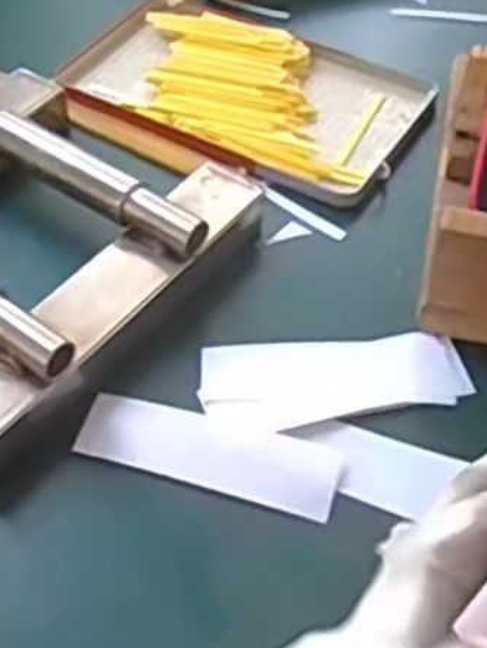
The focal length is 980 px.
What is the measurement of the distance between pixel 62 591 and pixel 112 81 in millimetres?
330

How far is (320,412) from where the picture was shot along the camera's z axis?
43.3 centimetres

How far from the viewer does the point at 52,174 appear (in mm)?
482

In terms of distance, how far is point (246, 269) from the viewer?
1.625 ft

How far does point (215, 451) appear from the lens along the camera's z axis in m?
0.421

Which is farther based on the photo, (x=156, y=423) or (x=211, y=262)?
(x=211, y=262)

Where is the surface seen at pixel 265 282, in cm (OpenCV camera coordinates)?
(1.1, -2.1, 49.4)

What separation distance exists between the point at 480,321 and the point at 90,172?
0.646ft

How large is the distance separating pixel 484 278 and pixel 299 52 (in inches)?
8.99

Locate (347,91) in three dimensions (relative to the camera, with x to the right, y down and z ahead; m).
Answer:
(0.061, -0.138, 0.584)

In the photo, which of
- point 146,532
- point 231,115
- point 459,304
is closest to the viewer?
point 146,532

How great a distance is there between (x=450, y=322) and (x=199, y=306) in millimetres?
117

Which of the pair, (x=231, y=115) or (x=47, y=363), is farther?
(x=231, y=115)

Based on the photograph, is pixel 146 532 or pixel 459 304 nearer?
pixel 146 532

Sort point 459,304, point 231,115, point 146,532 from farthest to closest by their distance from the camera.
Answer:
point 231,115
point 459,304
point 146,532

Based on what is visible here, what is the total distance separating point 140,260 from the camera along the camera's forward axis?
461 mm

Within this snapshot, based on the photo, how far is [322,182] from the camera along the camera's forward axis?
0.526 meters

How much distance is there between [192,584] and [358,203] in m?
0.226

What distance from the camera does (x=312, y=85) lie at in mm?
582

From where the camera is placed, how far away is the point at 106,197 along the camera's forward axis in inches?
18.50

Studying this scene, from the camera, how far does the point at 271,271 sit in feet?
1.636

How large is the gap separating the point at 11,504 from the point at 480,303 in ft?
0.730

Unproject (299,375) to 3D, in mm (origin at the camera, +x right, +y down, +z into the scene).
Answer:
(24, 23, 444)
